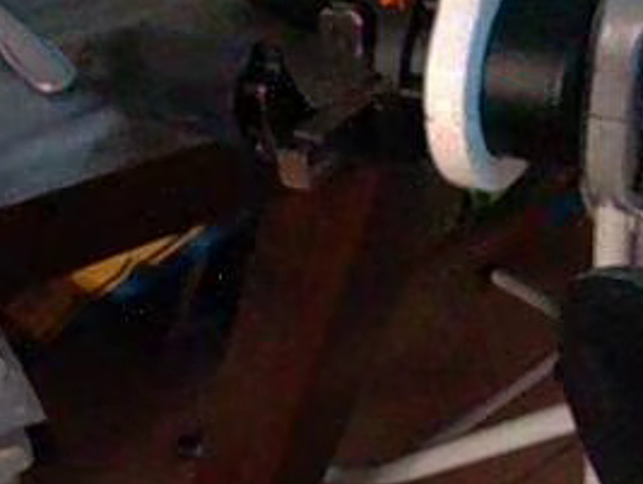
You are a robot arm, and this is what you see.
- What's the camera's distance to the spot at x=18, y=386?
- Approximately 0.757 m.
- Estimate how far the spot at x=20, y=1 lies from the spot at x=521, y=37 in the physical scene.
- Approximately 0.176 m.
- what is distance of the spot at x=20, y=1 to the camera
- Approximately 0.317 m.
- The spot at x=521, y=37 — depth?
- Approximately 0.223 m.
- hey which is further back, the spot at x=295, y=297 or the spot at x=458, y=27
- The spot at x=295, y=297.
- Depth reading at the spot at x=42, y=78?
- Approximately 0.286 m.
